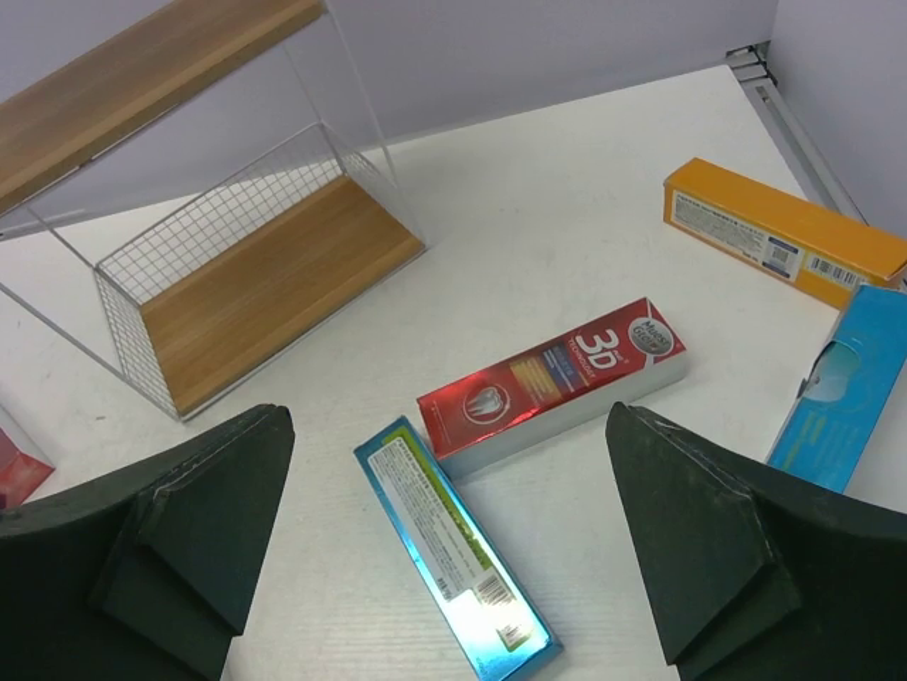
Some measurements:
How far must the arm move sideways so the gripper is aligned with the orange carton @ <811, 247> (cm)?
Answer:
26.9 centimeters right
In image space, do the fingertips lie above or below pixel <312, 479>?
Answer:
above
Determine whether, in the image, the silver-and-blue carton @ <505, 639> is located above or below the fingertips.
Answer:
below
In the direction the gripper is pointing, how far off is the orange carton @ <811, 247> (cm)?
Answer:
23.3 centimeters
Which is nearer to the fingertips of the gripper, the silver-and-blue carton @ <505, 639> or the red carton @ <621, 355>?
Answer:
the silver-and-blue carton
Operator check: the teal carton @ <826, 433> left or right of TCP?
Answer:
right
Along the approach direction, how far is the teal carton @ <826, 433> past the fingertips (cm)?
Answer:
8.4 centimeters
